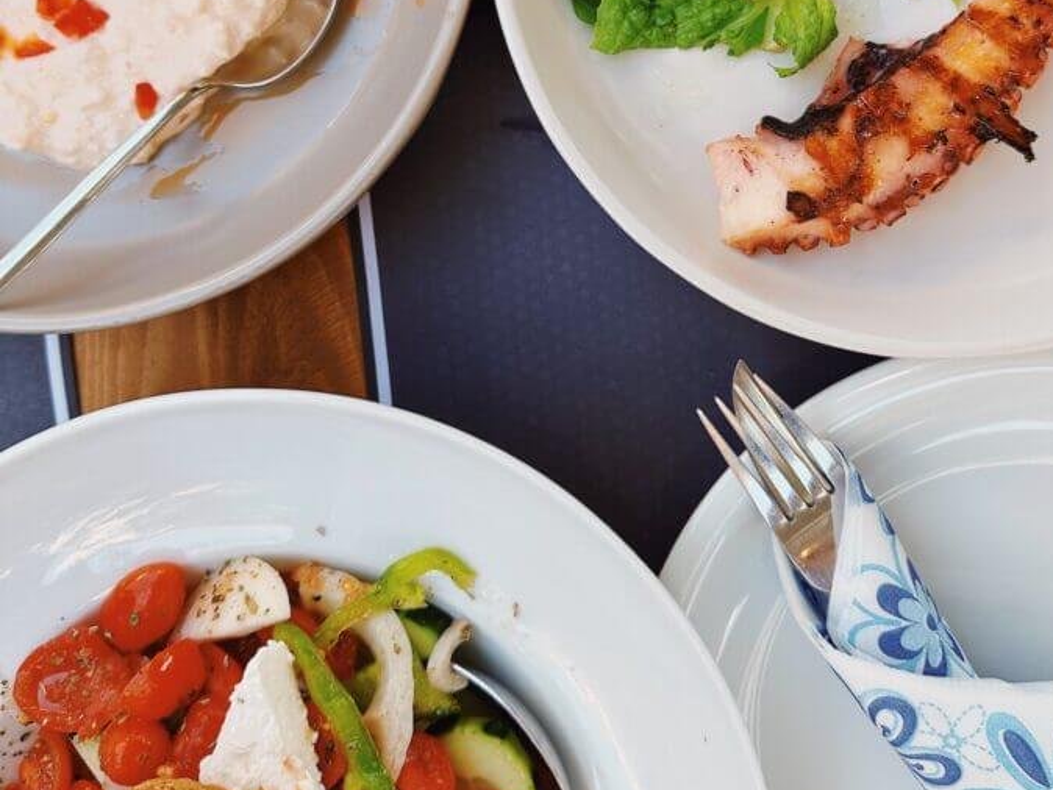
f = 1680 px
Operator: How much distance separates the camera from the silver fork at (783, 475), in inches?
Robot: Roughly 17.4 inches from the viewpoint.
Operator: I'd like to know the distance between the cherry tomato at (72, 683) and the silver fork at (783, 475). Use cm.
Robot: approx 19.1 centimeters
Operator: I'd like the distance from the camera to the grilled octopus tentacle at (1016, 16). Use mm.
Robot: About 449 millimeters.
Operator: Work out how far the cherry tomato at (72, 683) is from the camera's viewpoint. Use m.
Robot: About 0.432 meters from the camera.
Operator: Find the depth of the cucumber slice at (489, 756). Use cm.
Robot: Looks like 44.6 centimeters.
